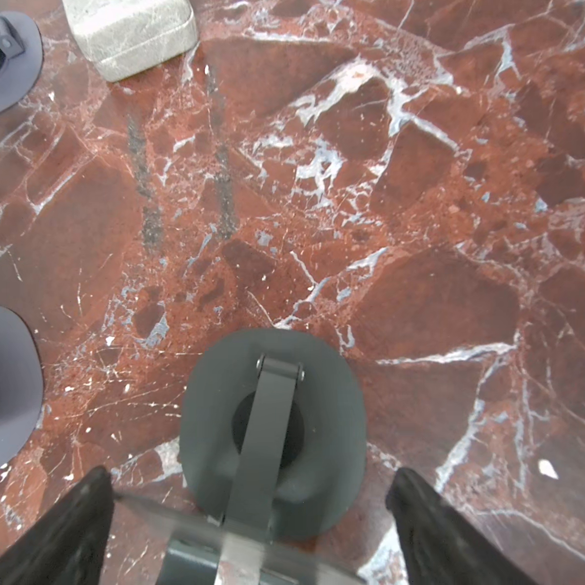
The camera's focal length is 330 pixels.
### Does the hand's line of travel pass the empty dark stand at [323, 405] at a distance of 0.6 in or less? (yes/no)
no

